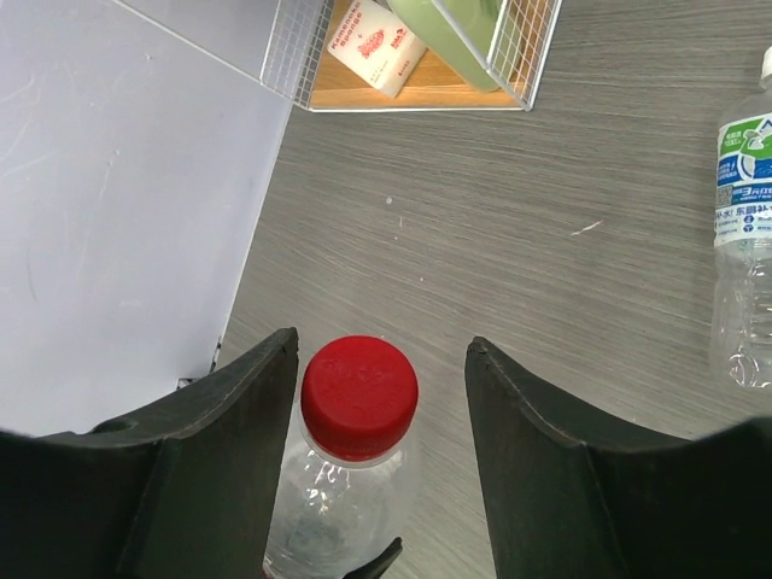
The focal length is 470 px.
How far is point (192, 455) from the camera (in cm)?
7.2
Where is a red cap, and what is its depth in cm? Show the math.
Position in the image: (360, 382)
Edges: (335, 454), (380, 340)
Size in the image = sqrt((380 - 335)**2 + (454 - 340)**2) = 123 px
Physical size ~ 3.3 cm
Distance from the camera = focal length * physical size / size in the image = 470 * 3.3 / 123 = 12.6 cm
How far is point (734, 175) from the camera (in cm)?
26.1
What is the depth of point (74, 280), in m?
0.572
